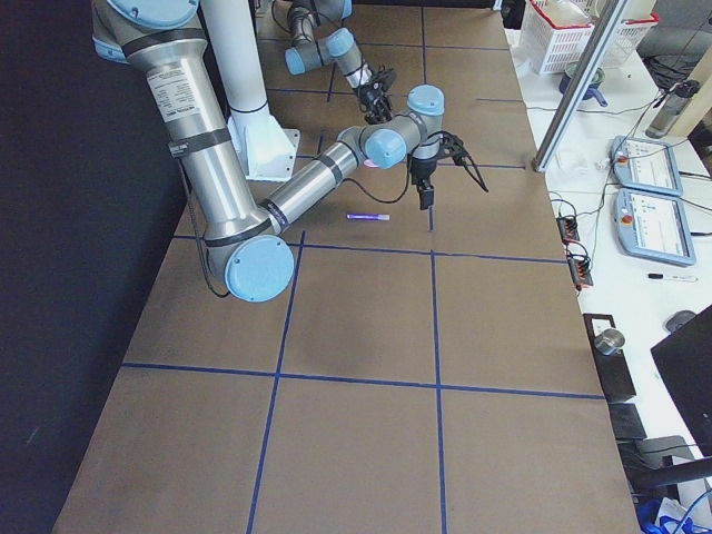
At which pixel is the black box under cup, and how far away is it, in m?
(614, 372), 1.066 m
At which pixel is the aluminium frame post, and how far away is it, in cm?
(577, 36), 179.5 cm
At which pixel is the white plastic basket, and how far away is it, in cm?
(633, 23), 180.4 cm
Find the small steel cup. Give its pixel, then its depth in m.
(609, 340), 1.084 m
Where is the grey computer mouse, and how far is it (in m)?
(680, 318), 1.181 m
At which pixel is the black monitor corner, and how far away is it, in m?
(684, 356), 0.902 m
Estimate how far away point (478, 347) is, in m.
1.064
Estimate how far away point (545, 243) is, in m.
1.261
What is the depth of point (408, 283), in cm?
118.3
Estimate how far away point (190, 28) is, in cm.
56.2
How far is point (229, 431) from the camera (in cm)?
94.9
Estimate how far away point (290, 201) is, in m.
0.854
